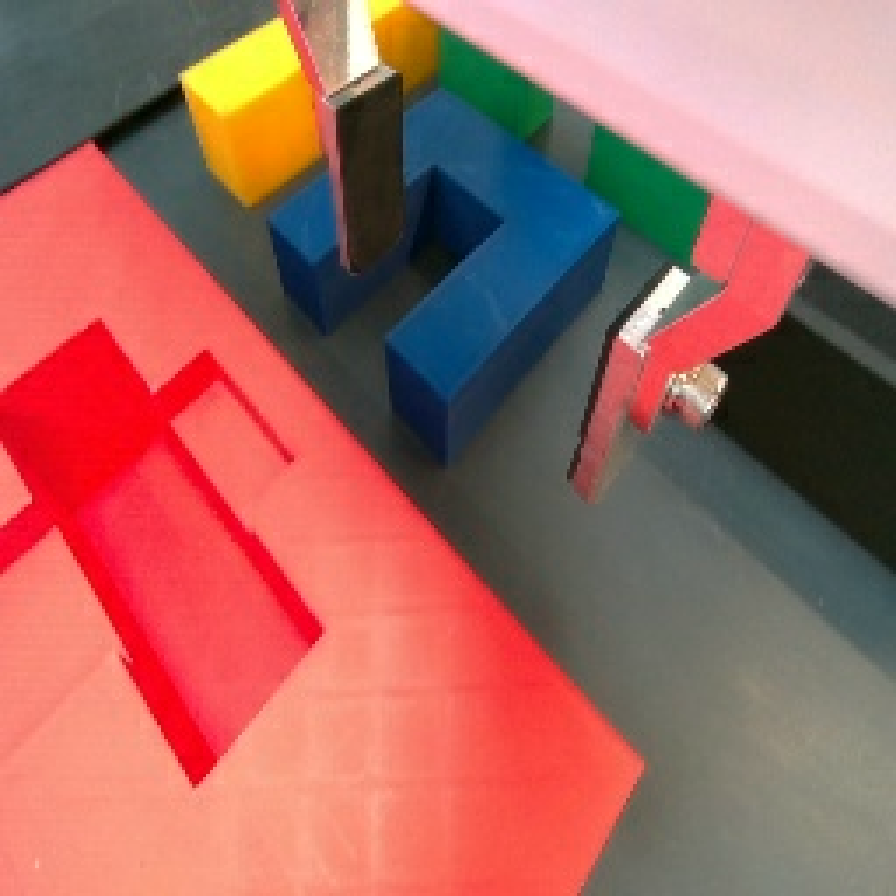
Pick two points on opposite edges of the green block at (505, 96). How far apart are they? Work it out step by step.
Actual span ~ 6.1 cm
Opposite edges: (441, 54), (543, 121)
Span in pixels = sqrt((543 - 441)**2 + (121 - 54)**2) = 122 px
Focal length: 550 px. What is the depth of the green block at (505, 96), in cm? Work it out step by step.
Distance = focal length * actual span / span in pixels = 550 * 6.1 / 122 = 27.5 cm
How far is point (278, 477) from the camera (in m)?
0.14
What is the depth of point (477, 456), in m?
0.20
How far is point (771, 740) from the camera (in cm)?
16.1
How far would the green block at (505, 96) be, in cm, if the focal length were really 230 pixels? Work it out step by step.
Distance = focal length * actual span / span in pixels = 230 * 6.1 / 122 = 11.5 cm
